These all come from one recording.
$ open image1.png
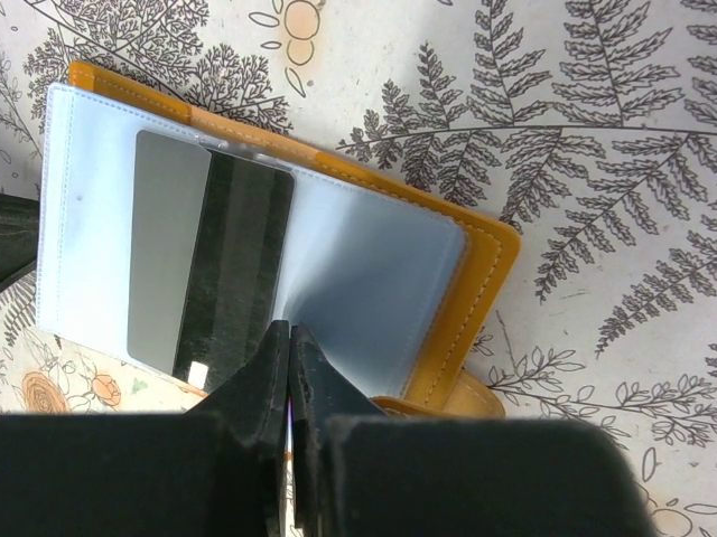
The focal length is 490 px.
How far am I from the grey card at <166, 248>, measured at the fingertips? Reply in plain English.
It measures 4.9 cm.
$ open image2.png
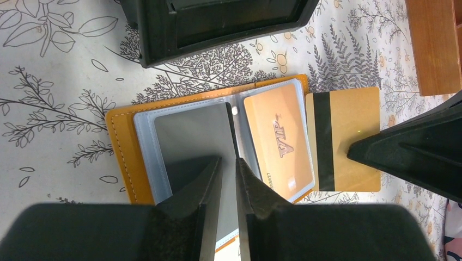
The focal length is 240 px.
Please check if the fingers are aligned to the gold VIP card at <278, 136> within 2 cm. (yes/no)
No
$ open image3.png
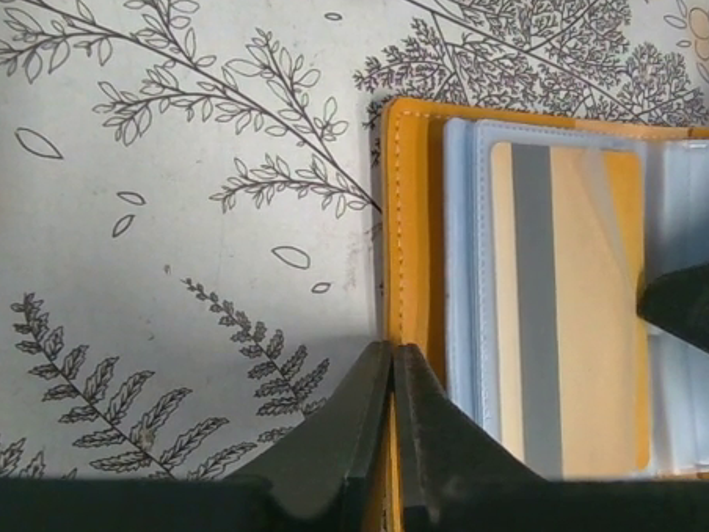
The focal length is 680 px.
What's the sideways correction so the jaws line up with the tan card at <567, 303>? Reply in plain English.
Close to 4.2 cm to the right.
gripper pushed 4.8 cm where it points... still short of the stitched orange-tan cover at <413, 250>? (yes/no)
No
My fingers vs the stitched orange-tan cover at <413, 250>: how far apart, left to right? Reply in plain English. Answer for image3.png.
Something like 0.4 cm to the right.
